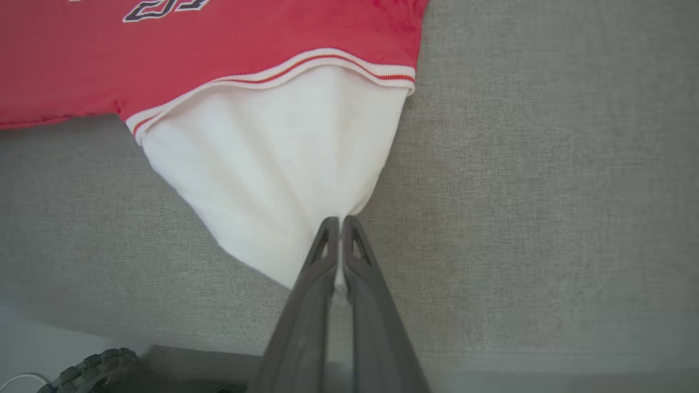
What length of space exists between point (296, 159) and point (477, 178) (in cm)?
10.3

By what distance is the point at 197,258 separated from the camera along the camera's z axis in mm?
176

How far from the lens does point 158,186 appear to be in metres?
0.180

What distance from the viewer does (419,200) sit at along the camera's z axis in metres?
0.159

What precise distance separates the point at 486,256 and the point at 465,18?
0.148 metres

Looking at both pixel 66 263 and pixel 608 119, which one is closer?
pixel 608 119

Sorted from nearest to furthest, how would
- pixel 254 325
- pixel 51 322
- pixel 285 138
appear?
pixel 285 138 → pixel 254 325 → pixel 51 322

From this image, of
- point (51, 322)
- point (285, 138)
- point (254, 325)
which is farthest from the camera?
point (51, 322)

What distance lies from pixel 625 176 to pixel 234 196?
0.215 meters

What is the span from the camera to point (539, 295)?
151 millimetres

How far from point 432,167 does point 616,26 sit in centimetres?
14.6

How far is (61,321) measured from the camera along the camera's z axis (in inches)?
7.66

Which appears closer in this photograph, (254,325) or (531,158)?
(531,158)

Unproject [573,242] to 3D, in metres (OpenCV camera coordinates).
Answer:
(0.126, 0.014, 0.148)

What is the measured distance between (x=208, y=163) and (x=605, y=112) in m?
0.225

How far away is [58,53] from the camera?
18.7cm

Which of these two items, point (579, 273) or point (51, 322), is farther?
point (51, 322)

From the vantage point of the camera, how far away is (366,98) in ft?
0.474

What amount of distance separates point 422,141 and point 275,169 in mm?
87

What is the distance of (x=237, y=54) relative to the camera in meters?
0.157

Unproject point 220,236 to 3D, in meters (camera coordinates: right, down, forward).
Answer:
(-0.067, 0.010, 0.138)

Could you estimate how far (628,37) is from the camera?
153 millimetres

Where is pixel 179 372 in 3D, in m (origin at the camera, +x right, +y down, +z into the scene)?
(-0.121, 0.110, 0.186)
